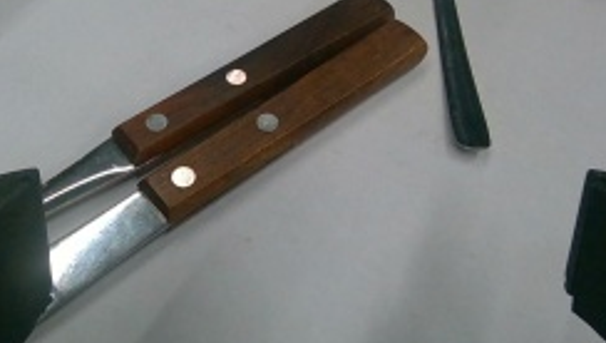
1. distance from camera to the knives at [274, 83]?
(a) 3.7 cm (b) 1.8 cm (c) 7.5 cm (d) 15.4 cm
(d)
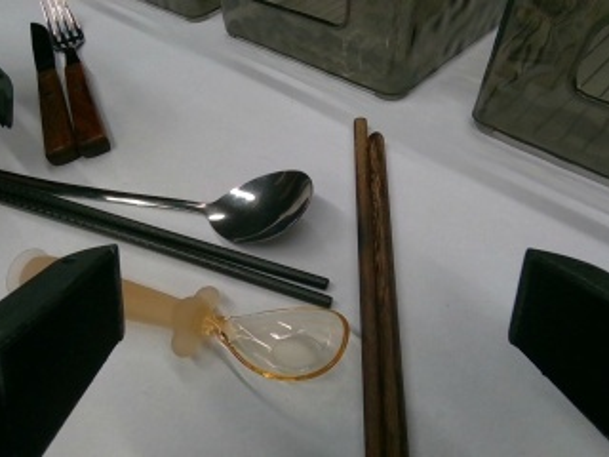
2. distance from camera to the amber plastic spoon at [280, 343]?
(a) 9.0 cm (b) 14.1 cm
(b)
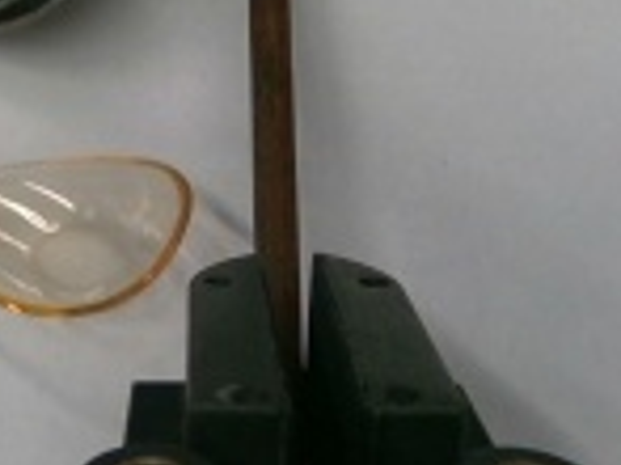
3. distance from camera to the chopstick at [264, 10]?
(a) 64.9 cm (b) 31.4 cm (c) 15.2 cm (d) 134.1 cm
(c)
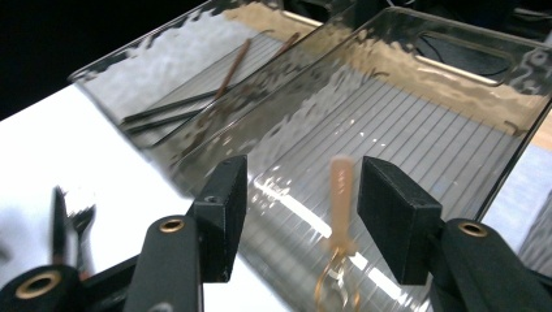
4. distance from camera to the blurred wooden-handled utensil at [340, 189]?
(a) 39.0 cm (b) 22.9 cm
(b)
